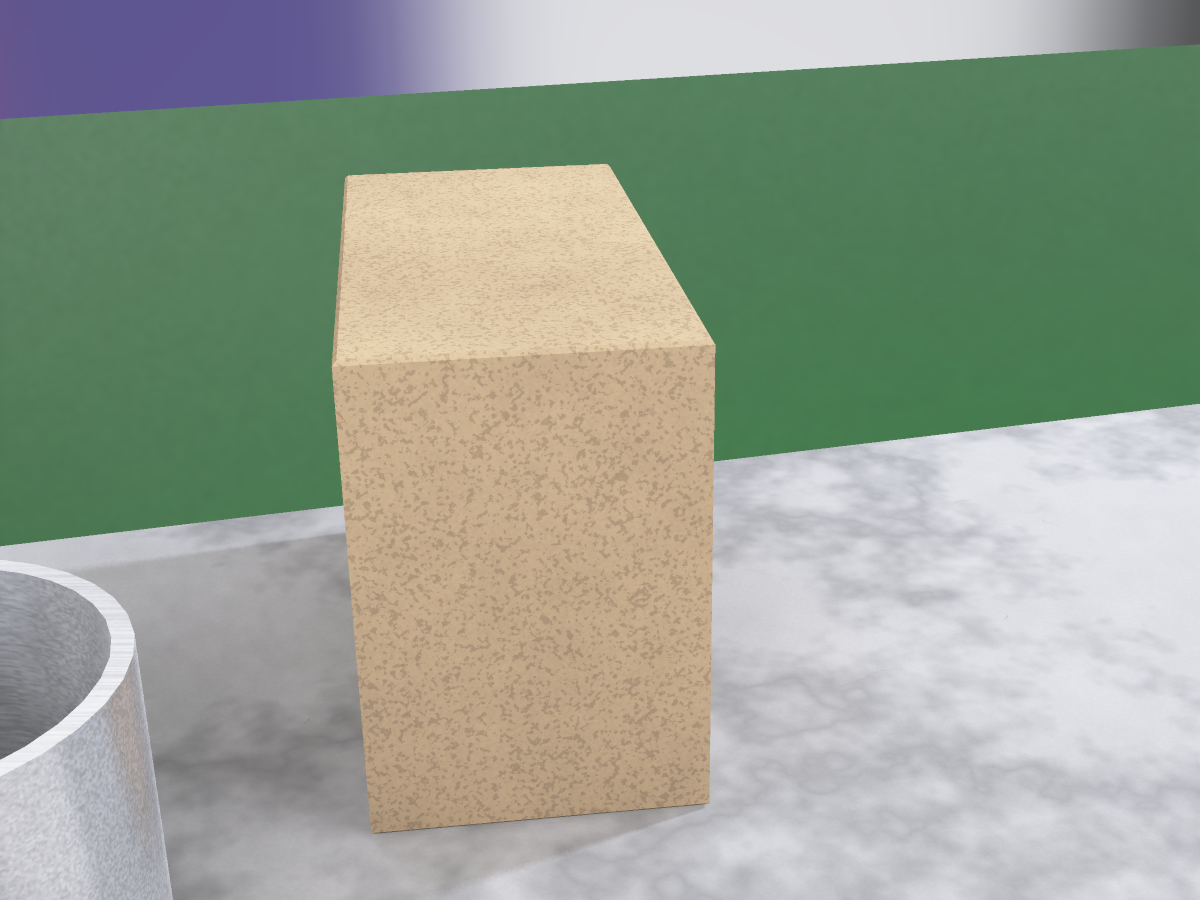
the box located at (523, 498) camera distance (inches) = 10.9
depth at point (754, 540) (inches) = 16.2
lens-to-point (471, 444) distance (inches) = 10.7
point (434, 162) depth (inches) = 146.7
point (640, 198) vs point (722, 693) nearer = point (722, 693)
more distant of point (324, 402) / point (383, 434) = point (324, 402)
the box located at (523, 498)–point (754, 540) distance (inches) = 5.7
